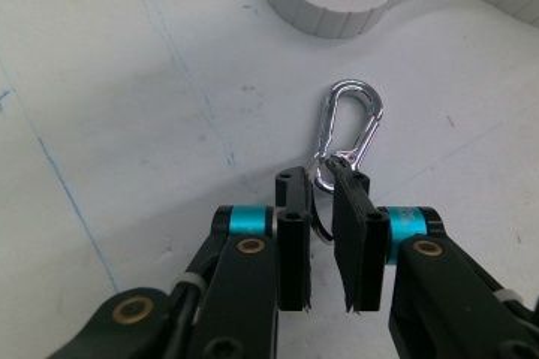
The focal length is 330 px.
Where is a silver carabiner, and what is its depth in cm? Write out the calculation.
Position in the image: (349, 87)
Edges: (320, 129), (369, 145)
Apparent size = √((369 - 320)² + (145 - 129)²) = 52 px
Actual size ≈ 2.1 cm
Depth = focal length × actual size / apparent size = 330 × 2.1 / 52 = 13.3 cm
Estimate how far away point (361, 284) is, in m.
0.078
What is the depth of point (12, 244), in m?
0.102
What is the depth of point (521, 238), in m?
0.137
